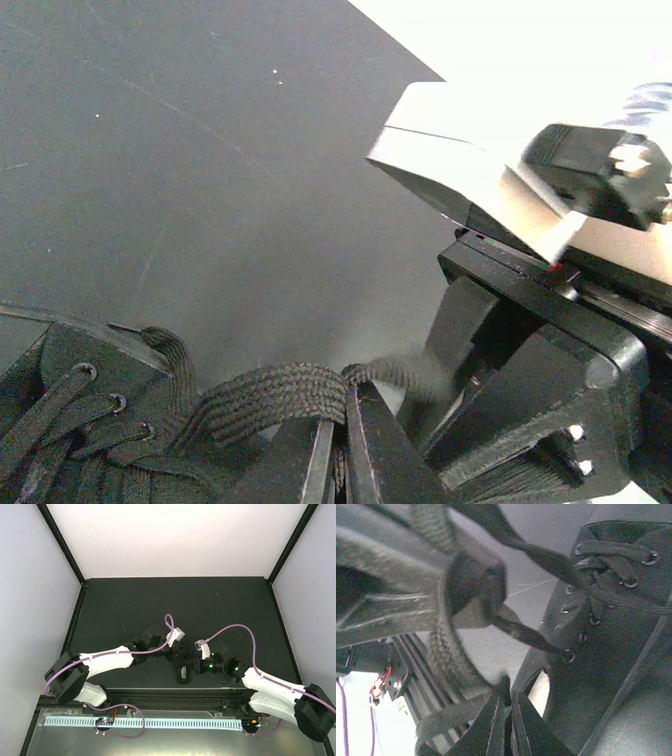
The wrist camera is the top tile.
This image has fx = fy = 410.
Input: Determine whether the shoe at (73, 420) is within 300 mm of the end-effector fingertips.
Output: Yes
